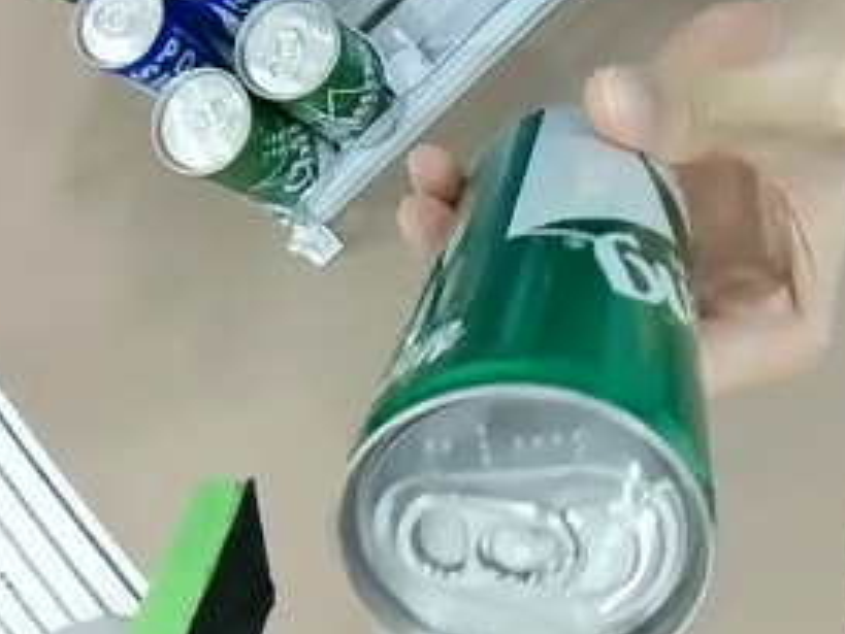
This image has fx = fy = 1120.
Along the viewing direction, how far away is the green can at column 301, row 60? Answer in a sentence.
I'd say 50.8 centimetres.
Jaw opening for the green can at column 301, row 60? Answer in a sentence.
It measures about 4.8 centimetres.
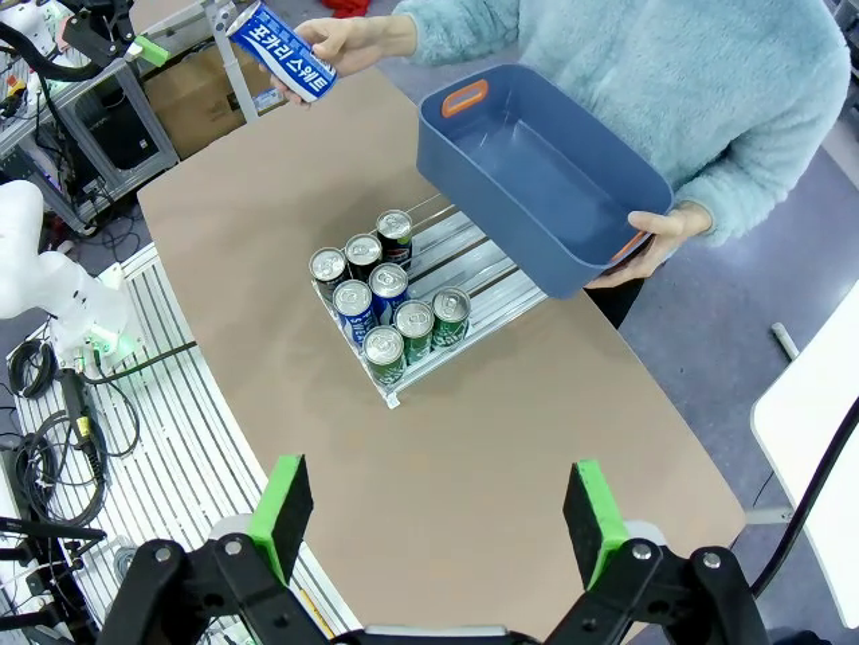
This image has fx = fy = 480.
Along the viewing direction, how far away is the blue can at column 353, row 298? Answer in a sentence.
I'd say 62.7 centimetres.
